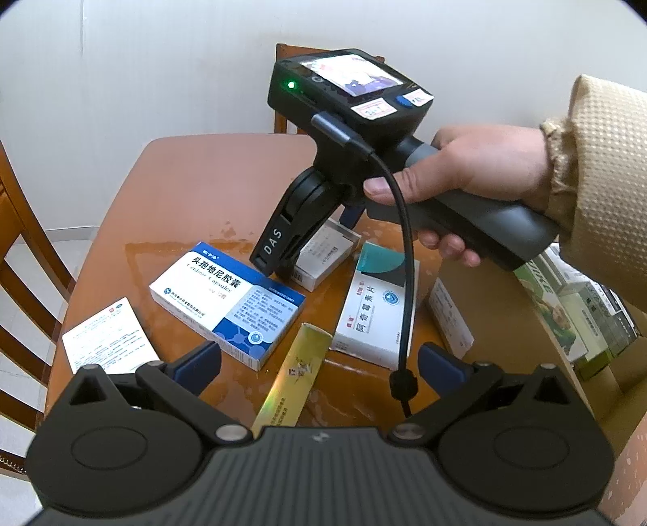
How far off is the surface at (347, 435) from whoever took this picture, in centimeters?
Approximately 5.9 centimeters.
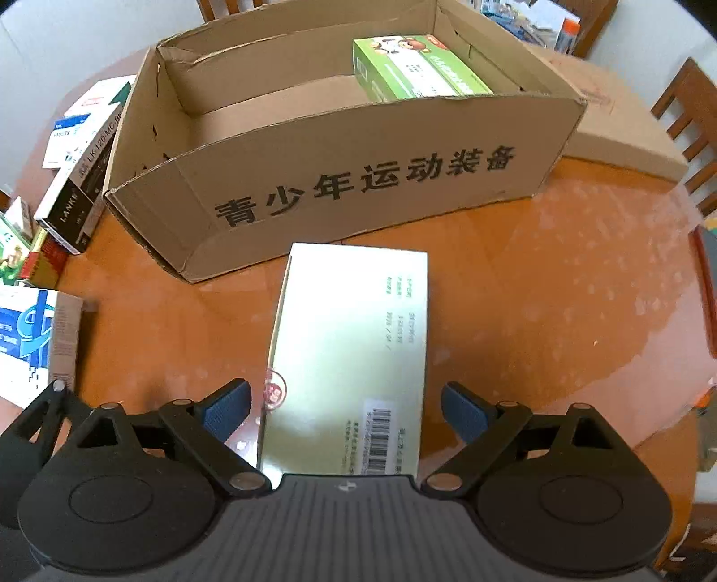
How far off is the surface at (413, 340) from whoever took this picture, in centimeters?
Approximately 13.5 centimeters.
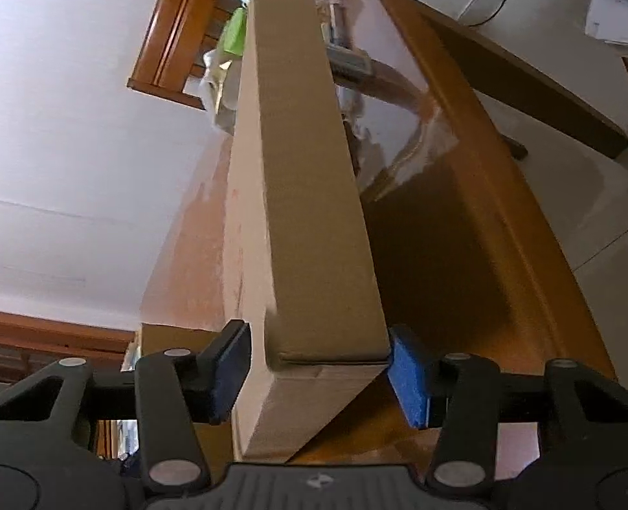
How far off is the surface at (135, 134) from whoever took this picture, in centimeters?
Approximately 145.1 centimeters.
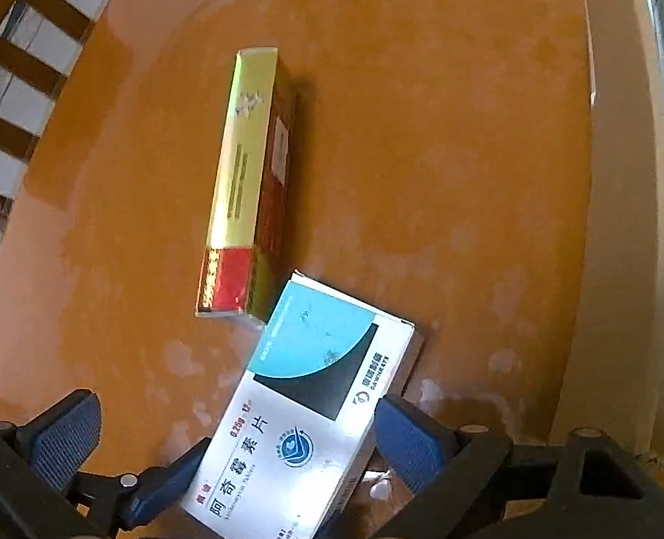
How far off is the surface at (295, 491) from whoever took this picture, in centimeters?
Approximately 19.4 centimeters.
